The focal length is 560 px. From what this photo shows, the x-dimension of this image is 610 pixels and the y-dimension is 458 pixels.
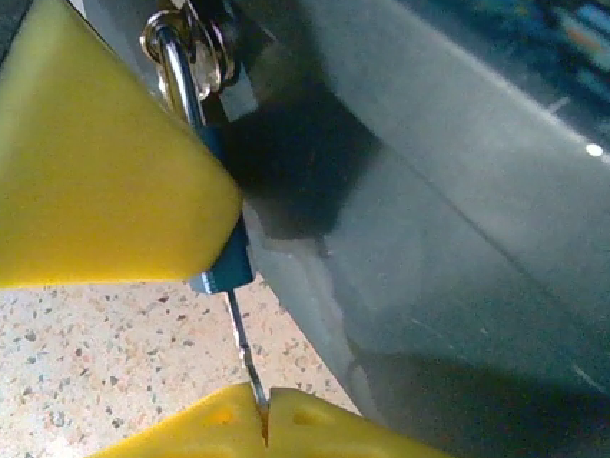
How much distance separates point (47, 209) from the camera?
0.063m

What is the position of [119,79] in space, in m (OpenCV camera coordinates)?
(-0.022, -0.018, 0.064)

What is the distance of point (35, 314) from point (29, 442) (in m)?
0.041

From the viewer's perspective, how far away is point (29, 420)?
0.549 feet

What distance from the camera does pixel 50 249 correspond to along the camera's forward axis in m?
0.066

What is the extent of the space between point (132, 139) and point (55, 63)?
0.046 ft

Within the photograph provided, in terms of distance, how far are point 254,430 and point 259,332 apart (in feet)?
0.281

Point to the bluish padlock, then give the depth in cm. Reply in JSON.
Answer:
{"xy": [224, 274], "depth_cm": 9.3}

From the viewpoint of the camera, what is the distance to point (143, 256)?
0.079 meters

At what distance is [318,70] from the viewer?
0.214ft

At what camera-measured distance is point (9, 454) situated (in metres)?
0.164

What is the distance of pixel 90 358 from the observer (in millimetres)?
171

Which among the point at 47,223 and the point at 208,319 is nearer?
the point at 47,223

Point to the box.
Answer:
[486, 106]

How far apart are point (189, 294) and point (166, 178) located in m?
0.101

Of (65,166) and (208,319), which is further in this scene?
(208,319)

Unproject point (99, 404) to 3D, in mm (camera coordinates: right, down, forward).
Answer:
(-61, 52, 164)

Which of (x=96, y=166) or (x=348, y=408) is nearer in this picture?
(x=96, y=166)

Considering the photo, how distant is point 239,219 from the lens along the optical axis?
0.093m

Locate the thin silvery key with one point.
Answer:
[247,355]
